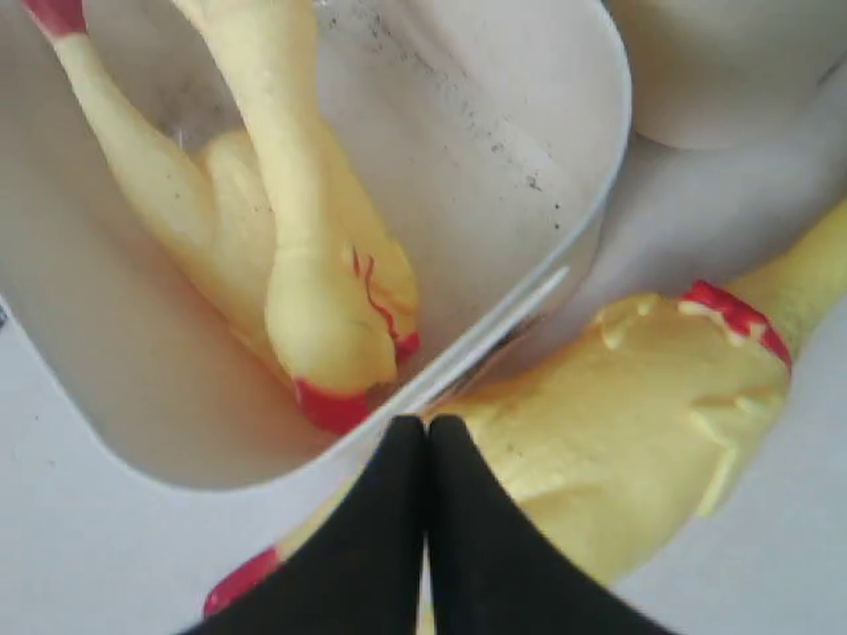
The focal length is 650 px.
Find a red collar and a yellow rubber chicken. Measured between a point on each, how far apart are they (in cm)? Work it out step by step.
Red collar: at (739, 316), depth ≈ 21.9 cm
Yellow rubber chicken: at (266, 217), depth ≈ 24.8 cm
Difference in the image plane ≈ 16.9 cm
Depth difference = 24.8 - 21.9 = 2.9 cm
Total distance = √(difference in the image plane² + depth difference²) = √(16.9² + 2.9²) = 17.1 cm
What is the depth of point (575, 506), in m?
0.20
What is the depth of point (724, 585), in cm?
25.8
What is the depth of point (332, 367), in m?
0.22
